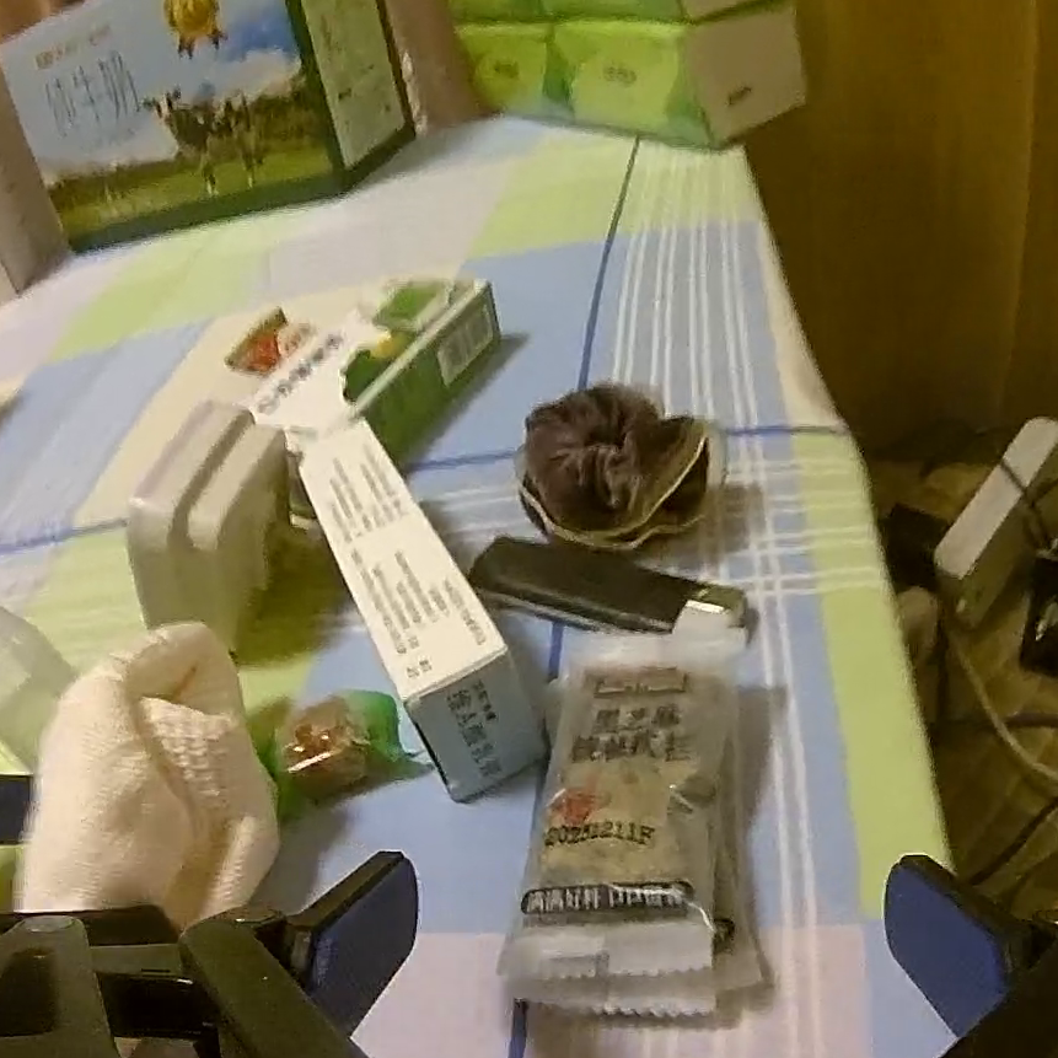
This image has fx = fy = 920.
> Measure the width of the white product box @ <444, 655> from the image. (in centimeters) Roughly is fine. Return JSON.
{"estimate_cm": 3}
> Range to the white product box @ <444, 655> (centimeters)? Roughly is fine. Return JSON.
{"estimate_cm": 20}
